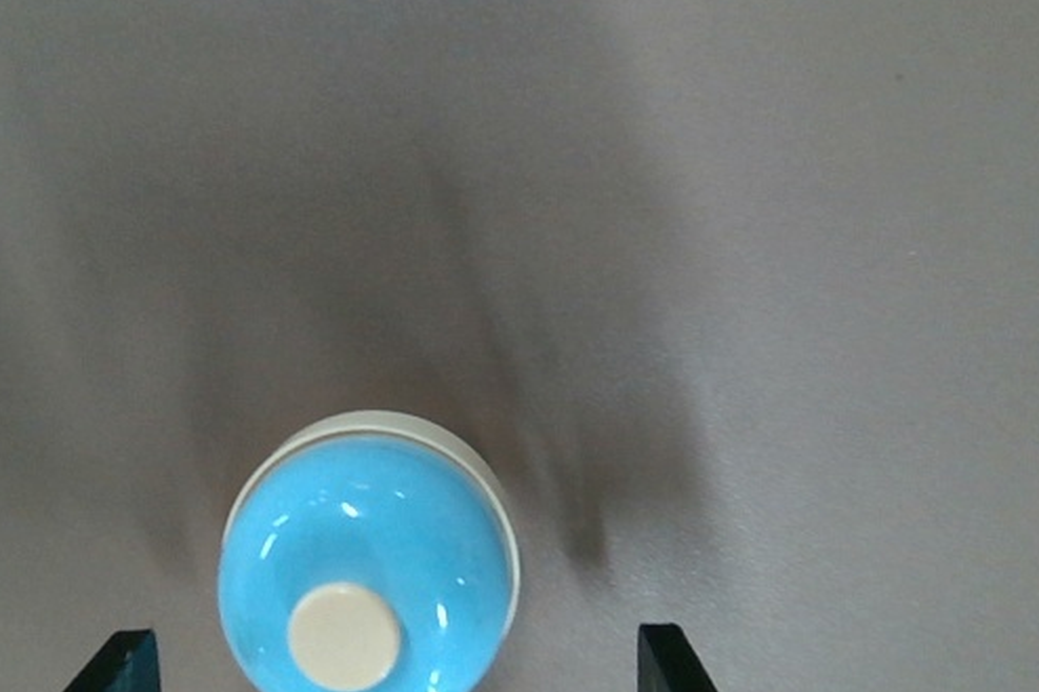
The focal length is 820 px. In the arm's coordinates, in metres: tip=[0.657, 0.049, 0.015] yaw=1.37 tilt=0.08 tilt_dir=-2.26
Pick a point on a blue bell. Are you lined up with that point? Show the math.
Blue bell: pixel (369, 575)
Where the gripper would land: (399, 640)
Offset right in the image ≈ -0.003 m
Offset up in the image ≈ 0.021 m
Image right, in the arm's axes = (cos(yaw), sin(yaw)) = (cos(1.37), sin(1.37)) = (0.199, 0.980)
Image up, in the arm's axes = (-sin(yaw), cos(yaw)) = (-0.980, 0.199)
Move = offset right × image right + offset up × image up = -0.003 × (0.199, 0.980) + 0.021 × (-0.980, 0.199) = (-0.021, 0.001) m
Goal = tip + move = (0.657, 0.049) + (-0.021, 0.001) = (0.636, 0.050) m
Length of the move = √((-0.021)² + 0.001²) = 0.021 m
Lined up (within 0.02 m)? 0.021 ≥ 0.02, so no
